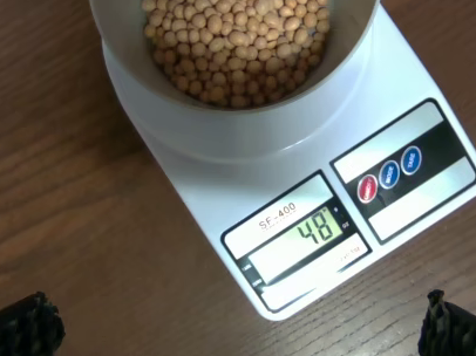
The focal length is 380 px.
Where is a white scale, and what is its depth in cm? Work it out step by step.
Position in the image: (308, 207)
Edges: (180, 194), (409, 47)
Size in pixels = √((409 − 180)² + (194 − 47)²) = 272 px
Physical size ≈ 14.9 cm
Depth = focal length × physical size / size in pixels = 380 × 14.9 / 272 = 20.8 cm
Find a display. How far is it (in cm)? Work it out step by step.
Position in the image: (317, 231)
Edges: (256, 270), (334, 219)
Size in pixels = √((334 − 256)² + (270 − 219)²) = 93 px
Physical size ≈ 5.1 cm
Depth = focal length × physical size / size in pixels = 380 × 5.1 / 93 = 20.8 cm
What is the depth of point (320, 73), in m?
0.172
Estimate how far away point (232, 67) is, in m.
0.179
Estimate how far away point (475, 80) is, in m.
0.228
